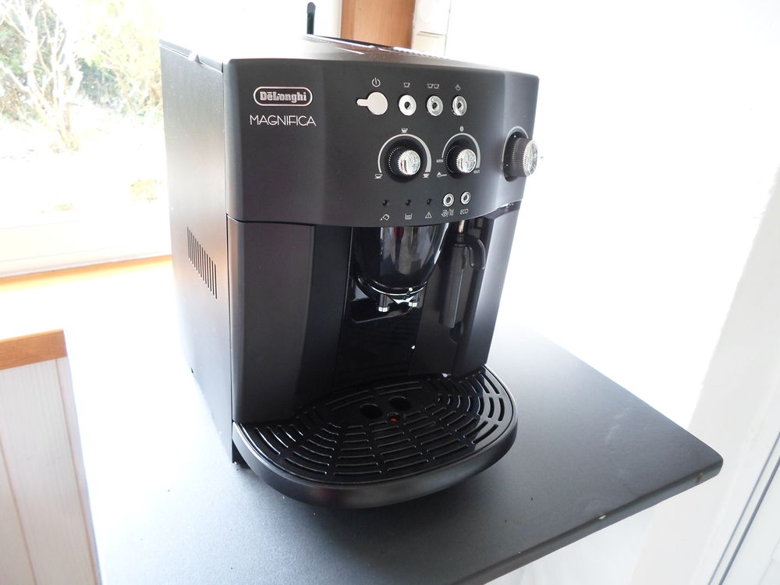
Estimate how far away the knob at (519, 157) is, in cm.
50.1
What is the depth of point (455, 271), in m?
0.528
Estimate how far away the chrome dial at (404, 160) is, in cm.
42.6
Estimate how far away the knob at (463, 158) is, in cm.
45.3
